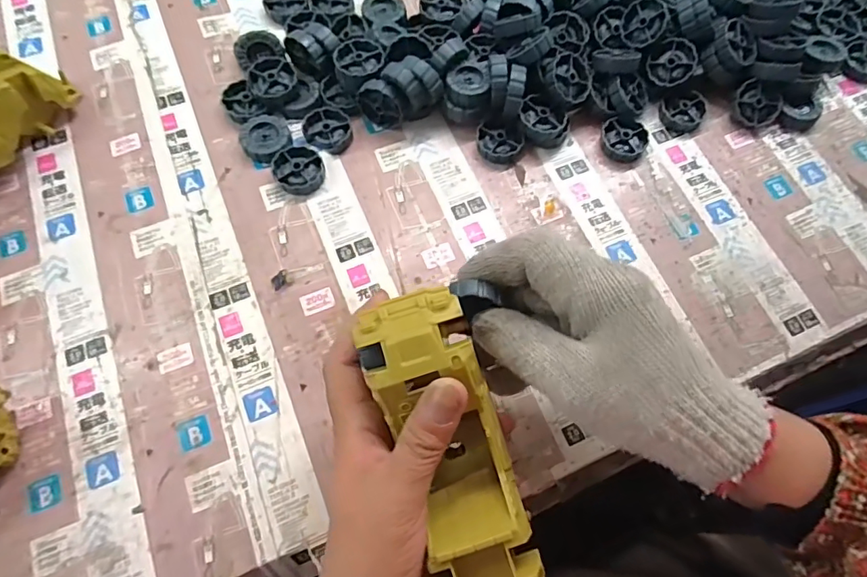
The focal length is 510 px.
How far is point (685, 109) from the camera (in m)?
0.435
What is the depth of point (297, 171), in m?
0.395
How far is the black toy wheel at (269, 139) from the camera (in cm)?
40.7
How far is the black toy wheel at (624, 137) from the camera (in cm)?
42.6
